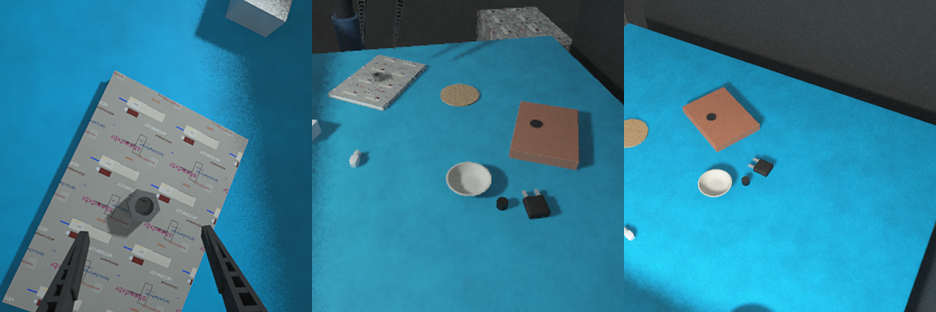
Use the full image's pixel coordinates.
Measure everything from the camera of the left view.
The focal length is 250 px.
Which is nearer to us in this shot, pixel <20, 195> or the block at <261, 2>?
Pixel <20, 195>.
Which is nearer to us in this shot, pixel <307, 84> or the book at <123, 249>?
The book at <123, 249>.
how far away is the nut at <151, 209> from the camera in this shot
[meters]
~0.220 meters.
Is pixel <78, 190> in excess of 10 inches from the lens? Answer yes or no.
No.
